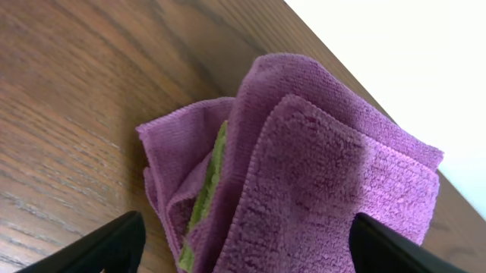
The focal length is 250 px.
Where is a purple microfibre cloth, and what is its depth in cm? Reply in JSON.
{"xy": [304, 174], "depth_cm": 11.8}
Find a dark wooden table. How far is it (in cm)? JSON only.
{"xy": [69, 99], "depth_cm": 15.4}
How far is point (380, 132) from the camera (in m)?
0.134
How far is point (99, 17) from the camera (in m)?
0.169
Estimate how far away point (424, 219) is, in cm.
15.0
